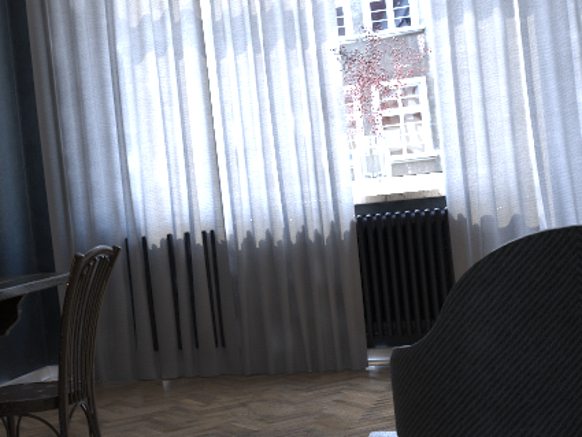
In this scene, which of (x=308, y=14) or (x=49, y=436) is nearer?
(x=49, y=436)

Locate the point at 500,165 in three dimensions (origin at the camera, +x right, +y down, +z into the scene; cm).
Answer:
(95, -24, 575)

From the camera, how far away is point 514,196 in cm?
577

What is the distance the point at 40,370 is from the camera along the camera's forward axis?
6404 millimetres

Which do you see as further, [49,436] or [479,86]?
[479,86]

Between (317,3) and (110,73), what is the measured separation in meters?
1.13

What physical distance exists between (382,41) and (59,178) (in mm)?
1797

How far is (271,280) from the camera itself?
605 cm

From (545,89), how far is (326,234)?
1196 mm

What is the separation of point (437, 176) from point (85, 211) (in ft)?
5.88

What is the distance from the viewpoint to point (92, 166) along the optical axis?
6262mm

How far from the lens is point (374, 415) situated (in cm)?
481

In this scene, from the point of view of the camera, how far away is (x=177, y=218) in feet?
20.1

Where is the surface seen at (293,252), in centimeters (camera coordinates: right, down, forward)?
(1, 17, 597)

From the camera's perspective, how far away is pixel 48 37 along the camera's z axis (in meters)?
6.24

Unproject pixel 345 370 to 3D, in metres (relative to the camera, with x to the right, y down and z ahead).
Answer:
(0.26, 0.74, 5.99)

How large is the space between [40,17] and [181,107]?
3.01 feet

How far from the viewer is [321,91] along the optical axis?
5.90 metres

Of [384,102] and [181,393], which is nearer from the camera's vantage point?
[181,393]

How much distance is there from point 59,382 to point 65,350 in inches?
3.9

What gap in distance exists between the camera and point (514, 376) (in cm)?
239

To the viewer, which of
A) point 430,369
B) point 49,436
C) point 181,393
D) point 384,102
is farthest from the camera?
point 384,102

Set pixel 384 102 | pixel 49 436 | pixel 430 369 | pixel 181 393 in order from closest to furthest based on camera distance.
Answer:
pixel 430 369, pixel 49 436, pixel 181 393, pixel 384 102
